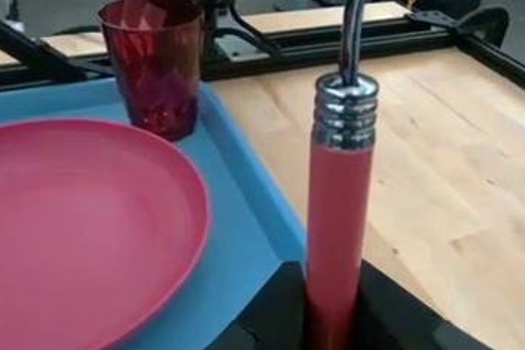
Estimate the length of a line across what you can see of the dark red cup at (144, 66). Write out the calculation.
Physical span ≈ 7.4 cm
Opposite edges: (112, 65), (200, 69)
Span in the image = √((200 - 112)² + (69 - 65)²) = 88 px
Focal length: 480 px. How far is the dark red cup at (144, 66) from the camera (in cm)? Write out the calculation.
Depth = focal length · physical span / span in the image = 480 · 7.4 / 88 = 40.4 cm
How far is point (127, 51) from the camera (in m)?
0.390
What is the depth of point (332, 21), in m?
0.697
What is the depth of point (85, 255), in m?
0.332
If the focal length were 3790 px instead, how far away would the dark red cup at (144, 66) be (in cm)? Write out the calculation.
Depth = focal length · physical span / span in the image = 3790 · 7.4 / 88 = 318.7 cm
